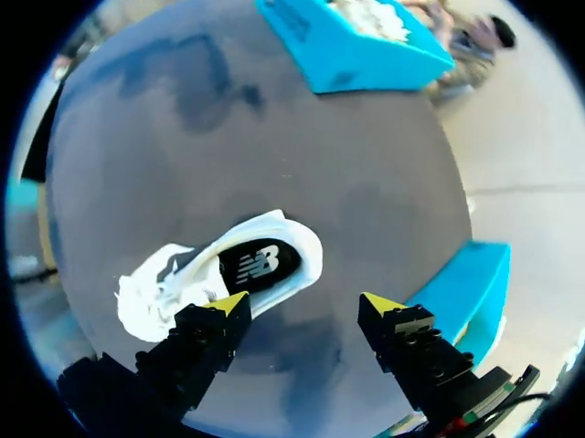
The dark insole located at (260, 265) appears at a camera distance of 8.1 inches.
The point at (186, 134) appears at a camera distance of 8.4 inches.
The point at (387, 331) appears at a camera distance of 2.9 inches.
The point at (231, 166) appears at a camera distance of 9.2 inches.
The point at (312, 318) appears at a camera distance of 10.5 inches.
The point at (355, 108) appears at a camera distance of 11.1 inches.
